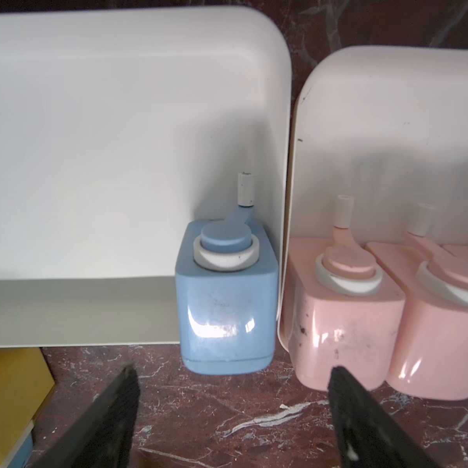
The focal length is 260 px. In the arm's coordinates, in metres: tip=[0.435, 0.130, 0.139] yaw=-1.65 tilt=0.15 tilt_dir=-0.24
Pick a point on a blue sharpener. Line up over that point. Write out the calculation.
Blue sharpener: at (226, 311)
Where the gripper would land: (232, 311)
Offset right in the picture ≈ -0.003 m
Offset up in the picture ≈ 0.000 m
Picture right, in the arm's axes = (cos(yaw), sin(yaw)) = (cos(-1.65), sin(-1.65)) = (-0.079, -0.997)
Picture up, in the arm's axes = (-sin(yaw), cos(yaw)) = (0.997, -0.079)
Move = offset right × picture right + offset up × picture up = -0.003 × (-0.079, -0.997) + 0.000 × (0.997, -0.079) = (0.000, 0.003) m
Goal = tip + move = (0.435, 0.130) + (0.000, 0.003) = (0.435, 0.133) m
Distance to move = √(0.000² + 0.003²) = 0.003 m
Lined up already (within 0.02 m)? 0.003 < 0.02, so yes
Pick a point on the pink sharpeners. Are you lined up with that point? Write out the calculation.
Pink sharpeners: at (343, 315)
Where the gripper would land: (232, 311)
Offset right in the picture ≈ 0.056 m
Offset up in the picture ≈ -0.004 m
Picture right, in the arm's axes = (cos(yaw), sin(yaw)) = (cos(-1.65), sin(-1.65)) = (-0.079, -0.997)
Picture up, in the arm's axes = (-sin(yaw), cos(yaw)) = (0.997, -0.079)
Move = offset right × picture right + offset up × picture up = 0.056 × (-0.079, -0.997) + (-0.004) × (0.997, -0.079) = (-0.008, -0.056) m
Goal = tip + move = (0.435, 0.130) + (-0.008, -0.056) = (0.427, 0.074) m
Distance to move = √((-0.008)² + (-0.056)²) = 0.057 m
Lined up (within 0.02 m)? 0.057 ≥ 0.02, so no
